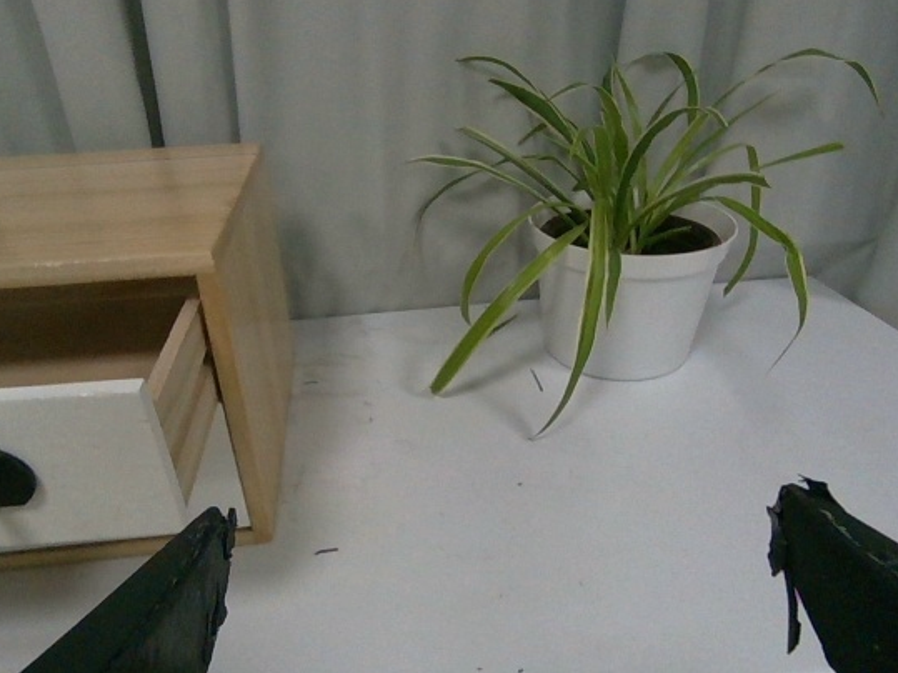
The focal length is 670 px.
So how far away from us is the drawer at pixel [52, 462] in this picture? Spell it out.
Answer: Eleven inches
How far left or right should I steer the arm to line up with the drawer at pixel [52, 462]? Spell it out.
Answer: Left six inches
